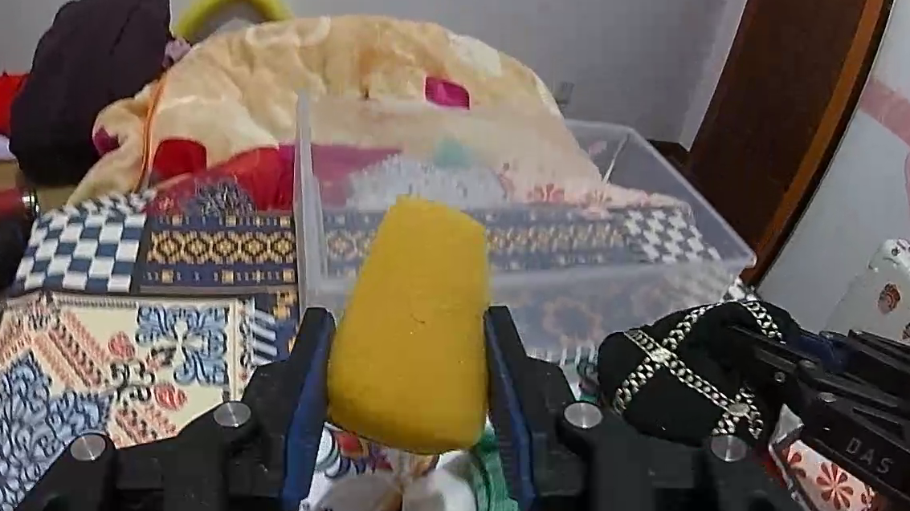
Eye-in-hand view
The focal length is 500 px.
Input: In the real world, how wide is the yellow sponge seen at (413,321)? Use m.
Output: 0.033 m
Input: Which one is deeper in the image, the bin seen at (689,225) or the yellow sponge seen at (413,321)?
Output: The bin
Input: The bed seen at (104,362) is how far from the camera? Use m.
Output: 0.201 m
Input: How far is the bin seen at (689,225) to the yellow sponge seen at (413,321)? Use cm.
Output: 26.8 cm
